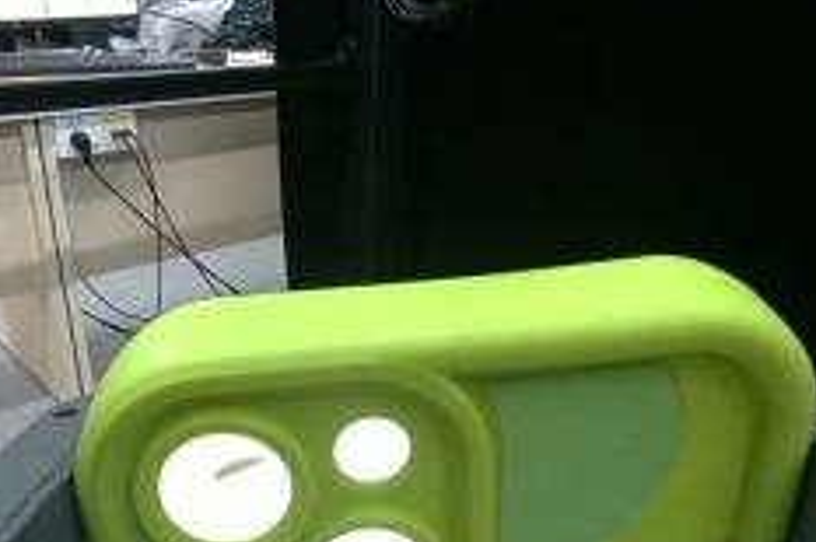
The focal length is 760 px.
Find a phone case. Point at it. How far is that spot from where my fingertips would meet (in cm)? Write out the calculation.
Where the fingertips would meet: pixel (437, 429), depth ≈ 11.4 cm
Phone case: pixel (439, 484), depth ≈ 8.1 cm
Ahead = object depth - fingertip depth = 8.1 - 11.4 = -3.3 cm
Right of the fingertips ≈ -0.2 cm
Down from the fingertips ≈ 0.4 cm
Distance = sqrt(ahead^2 + right^2 + down^2) = sqrt((-3.3)^2 + (-0.2)^2 + 0.4^2) = 3.3 cm
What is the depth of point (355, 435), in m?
0.078
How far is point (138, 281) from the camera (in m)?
2.318
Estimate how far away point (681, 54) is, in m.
1.012
